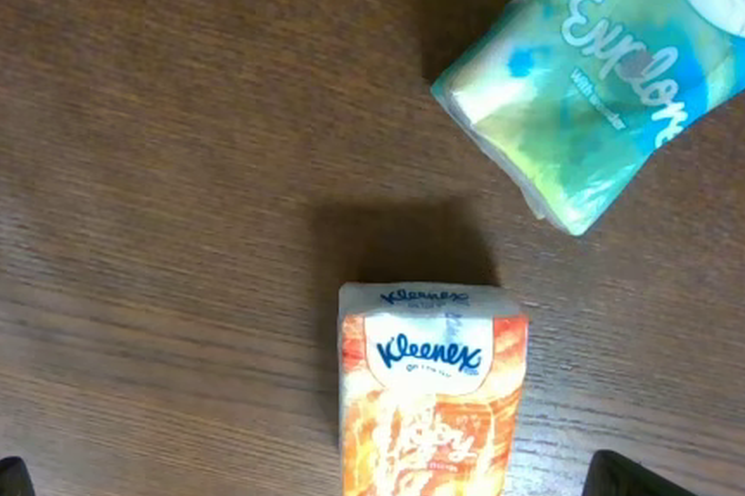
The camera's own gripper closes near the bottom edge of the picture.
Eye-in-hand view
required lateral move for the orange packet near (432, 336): right
